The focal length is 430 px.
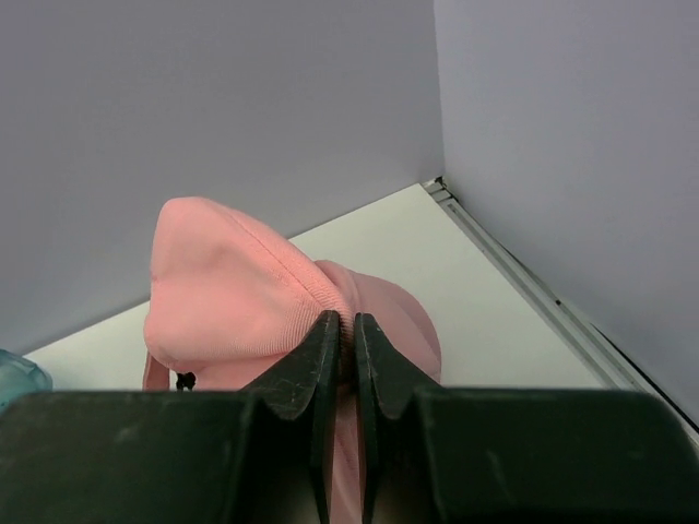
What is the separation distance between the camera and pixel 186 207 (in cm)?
19.8

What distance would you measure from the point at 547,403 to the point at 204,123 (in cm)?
66.5

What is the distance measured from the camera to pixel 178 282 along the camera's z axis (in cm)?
19.7

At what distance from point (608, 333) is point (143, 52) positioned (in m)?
0.717

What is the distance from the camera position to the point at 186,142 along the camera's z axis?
24.85 inches

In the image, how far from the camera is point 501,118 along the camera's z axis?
60.8 cm

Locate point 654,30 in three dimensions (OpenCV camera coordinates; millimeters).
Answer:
(260, -195, 360)

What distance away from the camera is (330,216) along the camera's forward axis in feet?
2.708

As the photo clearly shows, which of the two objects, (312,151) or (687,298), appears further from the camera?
(312,151)

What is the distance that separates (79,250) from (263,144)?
0.341 meters

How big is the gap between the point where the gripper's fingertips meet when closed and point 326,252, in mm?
629

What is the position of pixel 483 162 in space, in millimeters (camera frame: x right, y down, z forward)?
(223, -162, 705)

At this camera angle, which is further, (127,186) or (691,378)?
(127,186)

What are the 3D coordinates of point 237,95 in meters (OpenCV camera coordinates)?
(-0.157, -0.237, 0.615)

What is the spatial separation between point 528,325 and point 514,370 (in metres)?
0.073

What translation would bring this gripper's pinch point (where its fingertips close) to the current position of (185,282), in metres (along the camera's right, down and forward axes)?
(-0.070, -0.009, 0.044)

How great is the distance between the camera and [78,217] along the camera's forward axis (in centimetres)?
64.4

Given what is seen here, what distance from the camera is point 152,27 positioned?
52.3cm

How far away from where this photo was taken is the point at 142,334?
0.739 m

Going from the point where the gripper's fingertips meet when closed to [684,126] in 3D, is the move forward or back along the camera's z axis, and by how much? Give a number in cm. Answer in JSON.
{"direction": "forward", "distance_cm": 22.1}

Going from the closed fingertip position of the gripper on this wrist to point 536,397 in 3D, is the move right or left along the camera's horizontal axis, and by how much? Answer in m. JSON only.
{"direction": "right", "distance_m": 0.018}

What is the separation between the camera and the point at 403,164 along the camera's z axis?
80.8 centimetres

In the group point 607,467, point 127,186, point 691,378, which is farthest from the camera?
point 127,186

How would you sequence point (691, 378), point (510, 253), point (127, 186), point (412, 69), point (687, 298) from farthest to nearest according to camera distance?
point (510, 253)
point (412, 69)
point (127, 186)
point (691, 378)
point (687, 298)

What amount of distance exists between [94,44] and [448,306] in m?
0.580

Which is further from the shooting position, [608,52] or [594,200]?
[594,200]

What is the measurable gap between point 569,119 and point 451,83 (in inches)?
9.85
